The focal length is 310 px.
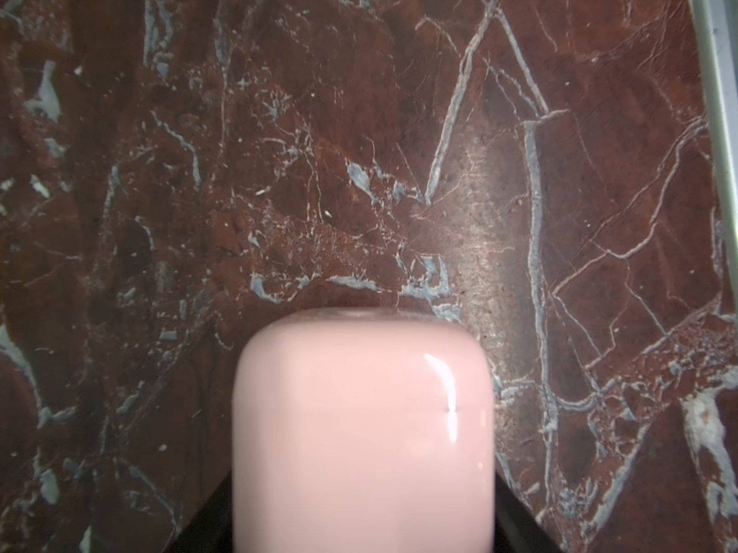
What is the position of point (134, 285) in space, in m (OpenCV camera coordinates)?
(-0.102, 0.003, 0.131)

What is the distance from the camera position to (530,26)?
0.149 metres

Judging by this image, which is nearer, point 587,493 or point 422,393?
point 422,393

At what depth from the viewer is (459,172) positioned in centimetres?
14.3

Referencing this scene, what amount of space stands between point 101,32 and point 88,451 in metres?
0.173

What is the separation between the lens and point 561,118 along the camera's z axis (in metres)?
0.148

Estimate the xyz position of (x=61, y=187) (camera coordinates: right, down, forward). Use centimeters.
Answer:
(-13.5, -3.7, 13.1)

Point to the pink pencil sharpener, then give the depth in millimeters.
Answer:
(363,431), 58 millimeters

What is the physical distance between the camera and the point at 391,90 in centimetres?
14.3

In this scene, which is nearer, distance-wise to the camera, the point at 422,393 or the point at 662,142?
the point at 422,393

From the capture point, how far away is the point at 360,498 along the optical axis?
0.189 feet

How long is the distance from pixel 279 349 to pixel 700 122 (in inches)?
8.49

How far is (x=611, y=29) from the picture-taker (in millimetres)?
152

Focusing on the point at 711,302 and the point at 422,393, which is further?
the point at 711,302

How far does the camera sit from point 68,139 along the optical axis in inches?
5.20

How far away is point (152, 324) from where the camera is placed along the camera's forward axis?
13.1 cm

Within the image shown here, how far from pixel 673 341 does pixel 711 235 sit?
5.1 centimetres

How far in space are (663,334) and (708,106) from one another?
0.347ft
